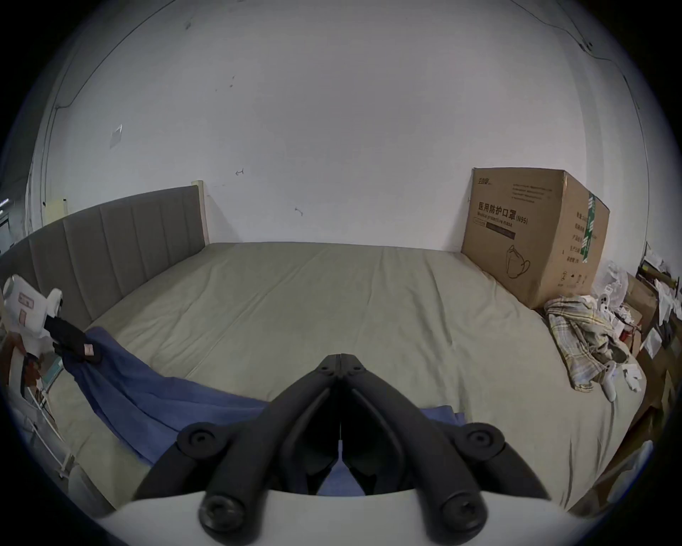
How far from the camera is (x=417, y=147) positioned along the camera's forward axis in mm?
834

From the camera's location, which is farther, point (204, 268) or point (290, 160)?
point (290, 160)

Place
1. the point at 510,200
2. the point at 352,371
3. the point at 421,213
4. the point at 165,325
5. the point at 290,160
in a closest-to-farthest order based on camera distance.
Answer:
the point at 352,371 < the point at 165,325 < the point at 510,200 < the point at 290,160 < the point at 421,213

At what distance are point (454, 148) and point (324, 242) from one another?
87.5cm

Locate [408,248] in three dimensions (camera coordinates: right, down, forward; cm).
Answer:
(35.7, -13.3, 102.5)

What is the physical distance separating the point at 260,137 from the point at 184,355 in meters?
1.004

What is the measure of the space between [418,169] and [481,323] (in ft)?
2.600

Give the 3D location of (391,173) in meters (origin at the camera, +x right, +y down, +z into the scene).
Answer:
(0.249, -0.495, 0.900)

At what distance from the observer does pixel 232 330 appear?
1.304 ft

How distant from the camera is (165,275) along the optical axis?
626mm

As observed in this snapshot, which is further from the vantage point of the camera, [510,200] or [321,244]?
[321,244]

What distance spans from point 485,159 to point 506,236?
52.1 cm

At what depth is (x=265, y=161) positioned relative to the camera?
880 millimetres

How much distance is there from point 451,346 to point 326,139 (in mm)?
975

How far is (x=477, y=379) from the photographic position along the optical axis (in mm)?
288

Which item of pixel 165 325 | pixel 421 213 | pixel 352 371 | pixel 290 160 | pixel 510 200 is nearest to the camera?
pixel 352 371

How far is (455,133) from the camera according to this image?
2.554ft

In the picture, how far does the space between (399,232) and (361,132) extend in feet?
1.811

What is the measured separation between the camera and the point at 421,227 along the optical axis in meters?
1.011

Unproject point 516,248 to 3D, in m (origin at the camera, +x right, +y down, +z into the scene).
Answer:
(0.691, -0.099, 0.594)

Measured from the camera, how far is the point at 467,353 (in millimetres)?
351

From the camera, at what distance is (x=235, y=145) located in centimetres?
83.2

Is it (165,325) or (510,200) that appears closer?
(165,325)
